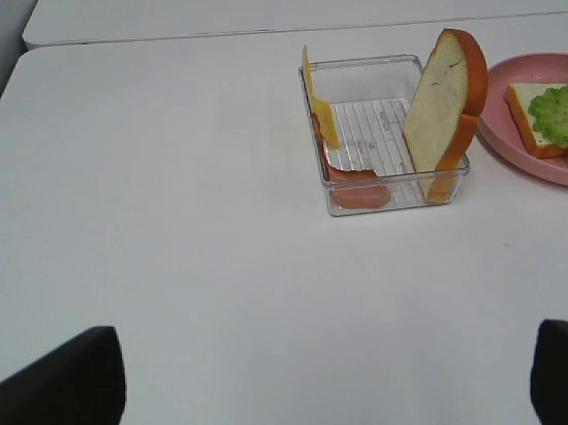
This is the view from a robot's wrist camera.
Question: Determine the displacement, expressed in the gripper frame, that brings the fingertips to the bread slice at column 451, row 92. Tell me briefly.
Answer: 11.1cm right, 2.4cm up and 34.5cm forward.

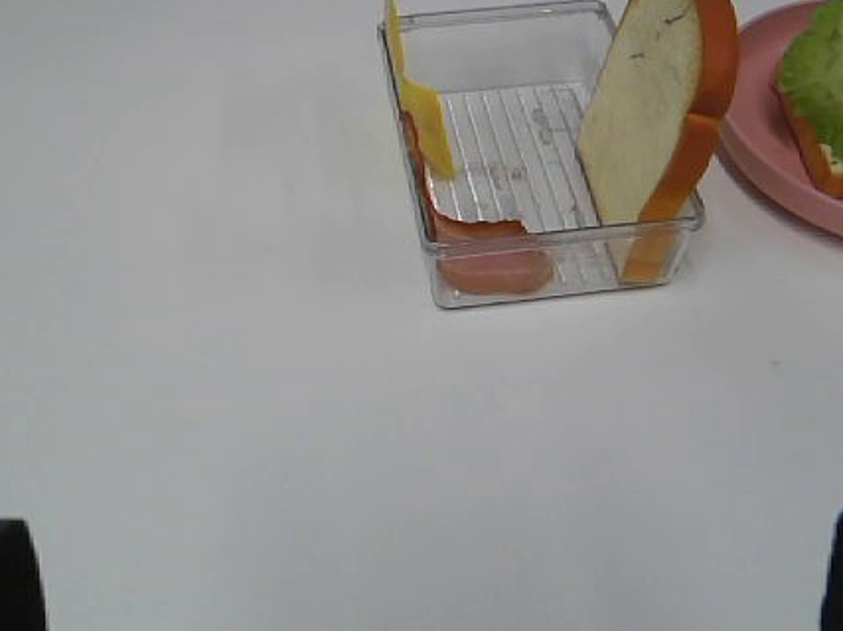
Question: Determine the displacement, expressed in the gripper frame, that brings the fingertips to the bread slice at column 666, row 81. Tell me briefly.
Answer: 11.0cm right, 1.9cm up and 34.7cm forward.

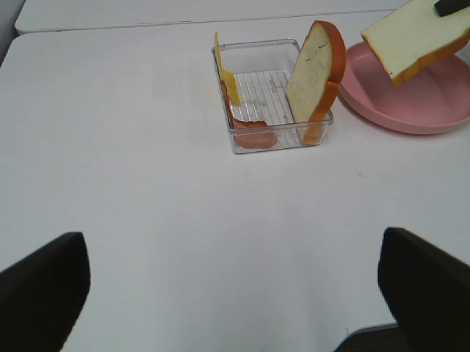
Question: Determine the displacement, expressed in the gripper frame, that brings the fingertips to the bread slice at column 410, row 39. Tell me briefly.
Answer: 22.5cm right, 5.1cm up and 37.5cm forward.

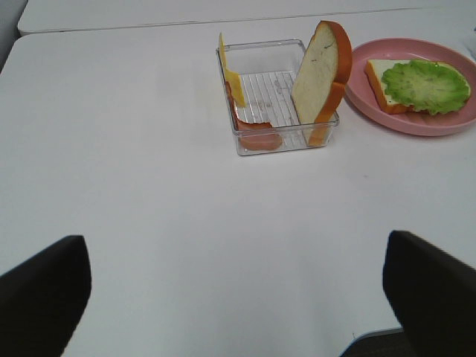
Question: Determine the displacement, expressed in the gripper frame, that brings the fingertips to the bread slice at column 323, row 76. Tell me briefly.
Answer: 10.9cm right, 1.2cm up and 34.8cm forward.

